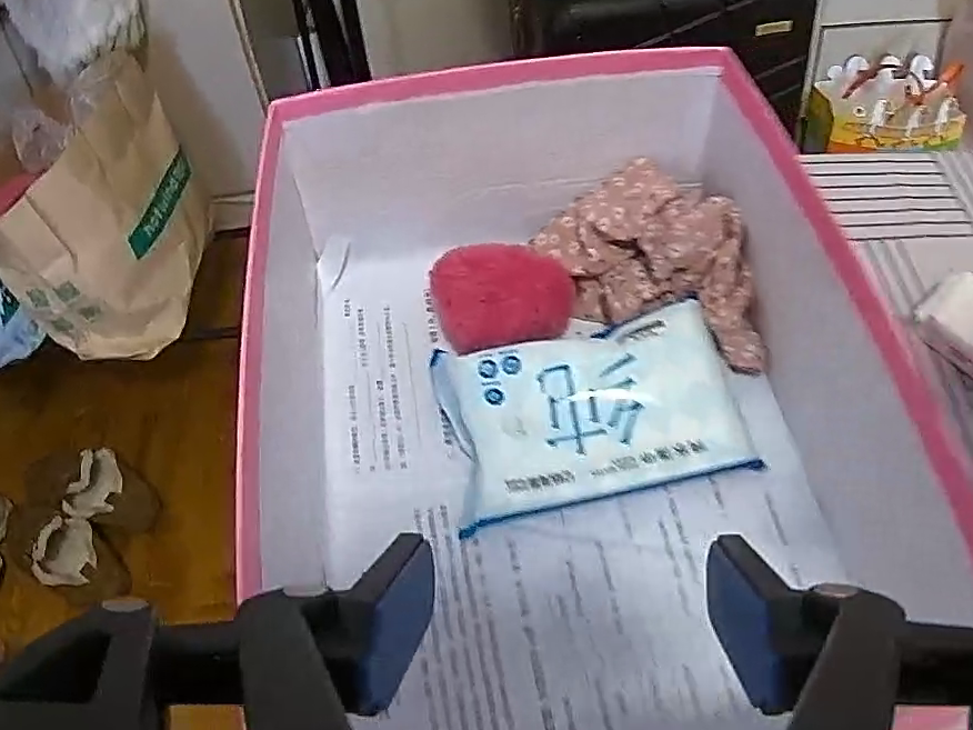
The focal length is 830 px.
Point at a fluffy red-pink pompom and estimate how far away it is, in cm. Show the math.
Position in the image: (497, 297)
Endpoints: (431, 305), (572, 282)
Span in the image = √((572 − 431)² + (305 − 282)²) = 143 px
Actual span ≈ 6.3 cm
Depth = focal length × actual span / span in the image = 830 × 6.3 / 143 = 36.6 cm
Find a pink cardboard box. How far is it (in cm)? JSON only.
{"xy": [254, 386], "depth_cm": 24.8}
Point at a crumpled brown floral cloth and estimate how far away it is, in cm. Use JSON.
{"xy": [658, 241], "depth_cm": 36.1}
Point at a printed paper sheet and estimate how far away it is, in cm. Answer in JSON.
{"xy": [580, 630], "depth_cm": 29.7}
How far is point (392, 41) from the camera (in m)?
1.048
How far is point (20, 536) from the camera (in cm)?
98.6
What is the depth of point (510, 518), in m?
0.321
